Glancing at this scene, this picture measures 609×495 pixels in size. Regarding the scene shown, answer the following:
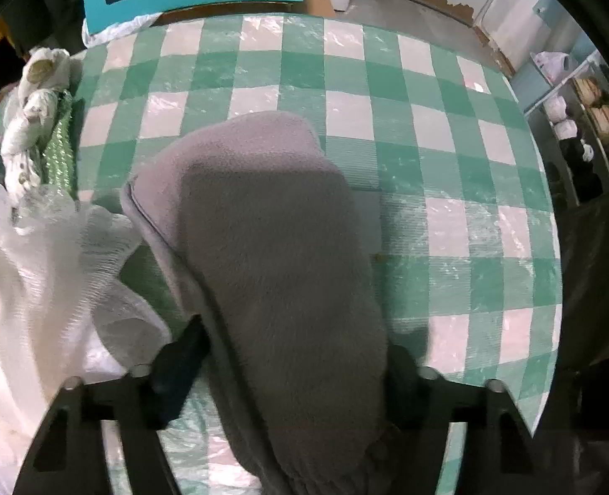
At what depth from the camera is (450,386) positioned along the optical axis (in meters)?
0.067

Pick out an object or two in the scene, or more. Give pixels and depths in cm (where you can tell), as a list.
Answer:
- grey fleece mitten (261, 257): 11.2 cm
- white mesh bath pouf (23, 278)
- green-checked tablecloth (420, 152): 14.5 cm

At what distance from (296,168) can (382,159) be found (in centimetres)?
5.4

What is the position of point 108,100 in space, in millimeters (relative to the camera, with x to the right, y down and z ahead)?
(-143, -113, 126)

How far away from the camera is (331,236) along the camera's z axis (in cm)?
12.0

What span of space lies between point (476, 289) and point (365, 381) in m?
0.095

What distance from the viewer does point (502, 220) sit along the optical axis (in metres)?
0.137

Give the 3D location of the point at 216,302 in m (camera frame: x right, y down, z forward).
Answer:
(-0.039, 0.025, 0.109)

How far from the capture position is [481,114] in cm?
14.8

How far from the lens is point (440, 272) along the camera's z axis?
0.133 m

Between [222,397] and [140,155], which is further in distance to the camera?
[140,155]

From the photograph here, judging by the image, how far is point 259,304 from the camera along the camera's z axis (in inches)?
4.18

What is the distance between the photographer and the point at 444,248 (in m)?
0.136

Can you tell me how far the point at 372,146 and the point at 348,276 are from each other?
0.082 metres

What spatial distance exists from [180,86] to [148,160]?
0.057 meters

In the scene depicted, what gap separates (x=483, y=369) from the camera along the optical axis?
0.399ft

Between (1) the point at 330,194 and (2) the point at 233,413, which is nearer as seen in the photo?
(2) the point at 233,413

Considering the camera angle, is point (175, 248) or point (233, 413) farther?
point (175, 248)
